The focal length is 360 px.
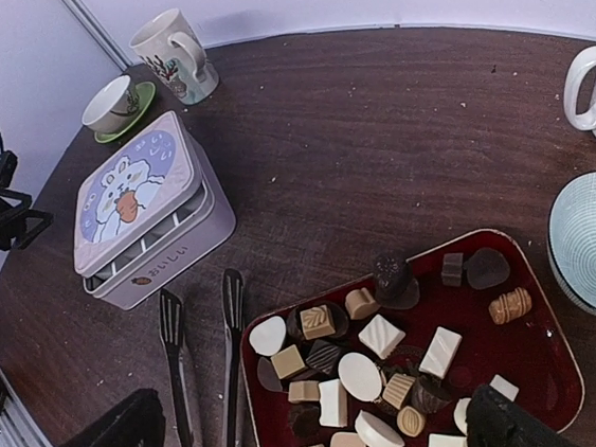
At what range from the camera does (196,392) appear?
0.301 m

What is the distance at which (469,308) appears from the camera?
0.250 meters

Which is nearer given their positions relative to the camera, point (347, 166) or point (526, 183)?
point (526, 183)

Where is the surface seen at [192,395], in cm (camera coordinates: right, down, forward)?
(-10.0, 16.1, 30.1)

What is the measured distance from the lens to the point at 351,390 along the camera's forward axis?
0.238 metres

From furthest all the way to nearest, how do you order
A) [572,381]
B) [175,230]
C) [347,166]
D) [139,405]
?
1. [347,166]
2. [175,230]
3. [572,381]
4. [139,405]

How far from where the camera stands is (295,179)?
380 mm

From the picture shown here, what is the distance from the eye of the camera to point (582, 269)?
214mm

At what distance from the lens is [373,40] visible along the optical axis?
45.8 centimetres

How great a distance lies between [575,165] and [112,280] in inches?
18.69

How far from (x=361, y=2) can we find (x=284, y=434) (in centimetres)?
55.7

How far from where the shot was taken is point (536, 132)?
297 mm

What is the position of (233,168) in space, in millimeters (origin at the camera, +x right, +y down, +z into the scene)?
(-78, -65, 425)

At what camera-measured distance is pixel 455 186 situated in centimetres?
30.6

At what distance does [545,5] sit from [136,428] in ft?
1.871

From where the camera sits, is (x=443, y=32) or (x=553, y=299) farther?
(x=443, y=32)

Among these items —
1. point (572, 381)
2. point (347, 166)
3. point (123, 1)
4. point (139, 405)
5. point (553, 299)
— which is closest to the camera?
point (139, 405)

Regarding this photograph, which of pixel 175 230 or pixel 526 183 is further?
pixel 175 230

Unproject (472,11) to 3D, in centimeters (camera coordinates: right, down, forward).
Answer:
(24.4, -29.9, 40.3)

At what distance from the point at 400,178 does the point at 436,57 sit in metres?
0.194

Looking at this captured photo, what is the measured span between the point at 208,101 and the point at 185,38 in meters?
0.123

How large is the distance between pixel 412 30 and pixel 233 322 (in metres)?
0.443

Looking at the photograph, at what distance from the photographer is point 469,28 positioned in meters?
0.406
